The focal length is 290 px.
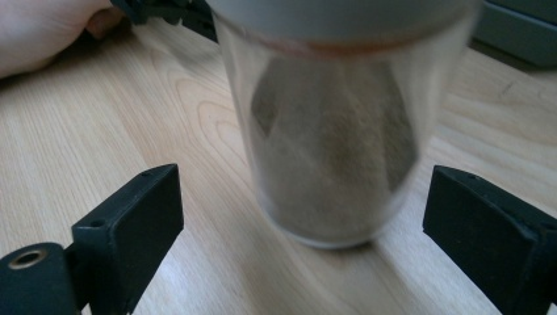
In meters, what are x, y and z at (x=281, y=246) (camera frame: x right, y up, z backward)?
(0.001, -0.034, -0.109)

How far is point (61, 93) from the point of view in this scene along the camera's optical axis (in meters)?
0.17

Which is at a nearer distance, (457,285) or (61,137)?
(457,285)

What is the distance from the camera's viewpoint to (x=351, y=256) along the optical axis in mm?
105

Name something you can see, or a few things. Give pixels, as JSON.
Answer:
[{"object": "jar", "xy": [335, 131]}]

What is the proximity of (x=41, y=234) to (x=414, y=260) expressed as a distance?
153mm

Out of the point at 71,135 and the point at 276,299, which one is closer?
the point at 276,299

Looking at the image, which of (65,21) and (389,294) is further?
(65,21)

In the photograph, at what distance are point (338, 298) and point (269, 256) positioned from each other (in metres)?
0.03

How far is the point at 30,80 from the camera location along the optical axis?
0.18 metres

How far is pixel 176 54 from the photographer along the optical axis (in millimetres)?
177

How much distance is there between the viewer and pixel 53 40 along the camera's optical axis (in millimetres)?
169

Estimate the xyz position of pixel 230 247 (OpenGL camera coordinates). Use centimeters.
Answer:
(-1.8, -3.5, -11.1)

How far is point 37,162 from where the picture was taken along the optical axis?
0.14 meters

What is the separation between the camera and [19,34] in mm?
164

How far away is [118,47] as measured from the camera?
18.7 centimetres

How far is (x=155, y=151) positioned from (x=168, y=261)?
55mm
